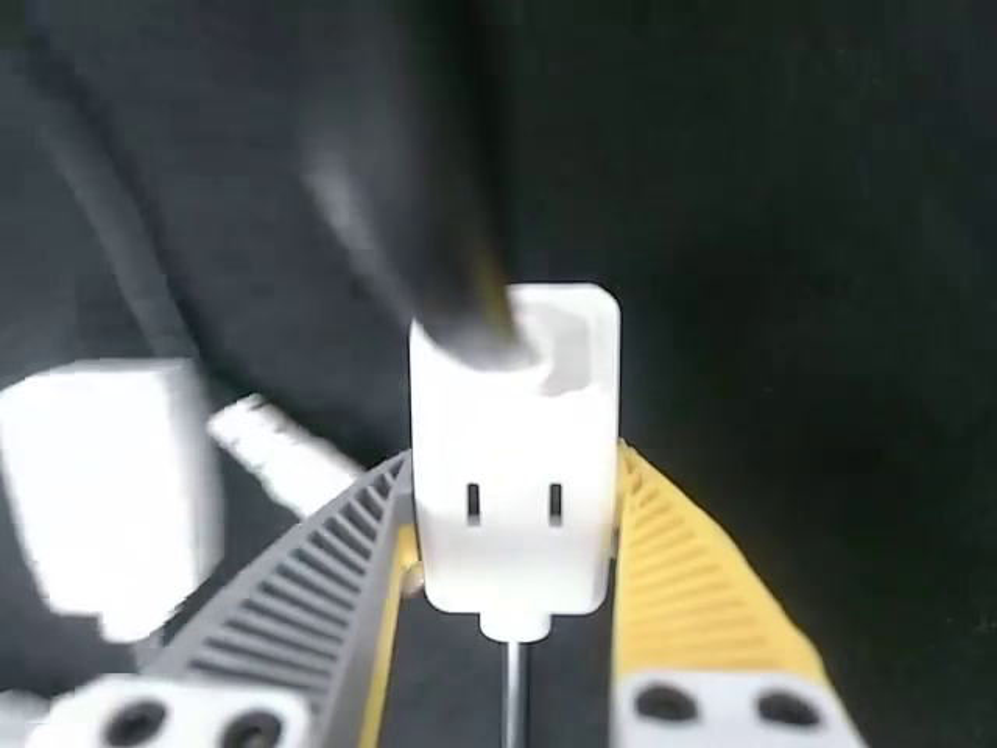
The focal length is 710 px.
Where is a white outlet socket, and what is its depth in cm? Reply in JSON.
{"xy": [516, 468], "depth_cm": 10.9}
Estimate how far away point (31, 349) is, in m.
0.159
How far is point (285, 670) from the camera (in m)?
0.080
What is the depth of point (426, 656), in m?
0.167
